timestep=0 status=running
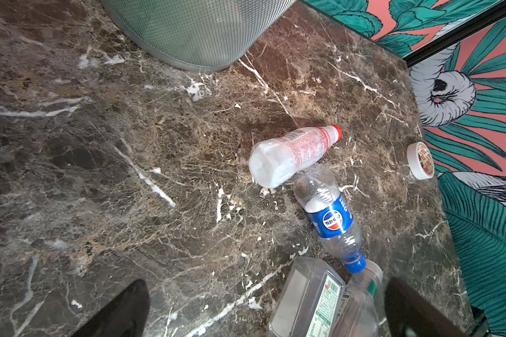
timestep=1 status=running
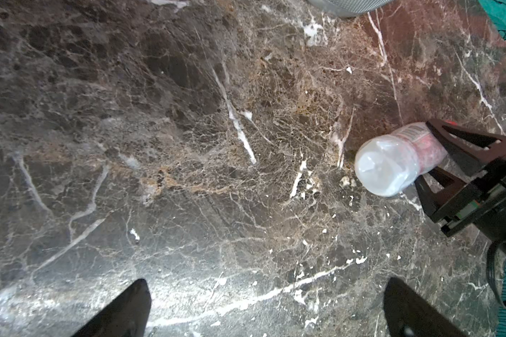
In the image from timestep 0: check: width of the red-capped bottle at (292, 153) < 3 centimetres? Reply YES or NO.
NO
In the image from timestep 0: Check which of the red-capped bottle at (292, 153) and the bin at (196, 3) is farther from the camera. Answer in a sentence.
Measured from the camera, the farther of the red-capped bottle at (292, 153) and the bin at (196, 3) is the red-capped bottle.
